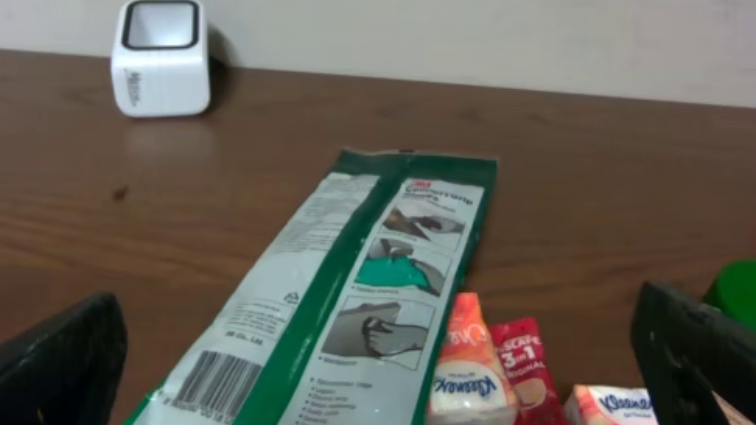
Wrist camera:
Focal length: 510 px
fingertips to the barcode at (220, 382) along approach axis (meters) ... 0.10
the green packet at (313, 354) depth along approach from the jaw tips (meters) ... 0.12
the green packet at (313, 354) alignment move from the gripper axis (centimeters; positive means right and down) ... -3, 13
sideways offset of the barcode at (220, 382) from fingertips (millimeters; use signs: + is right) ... -73
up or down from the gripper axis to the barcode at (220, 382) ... down
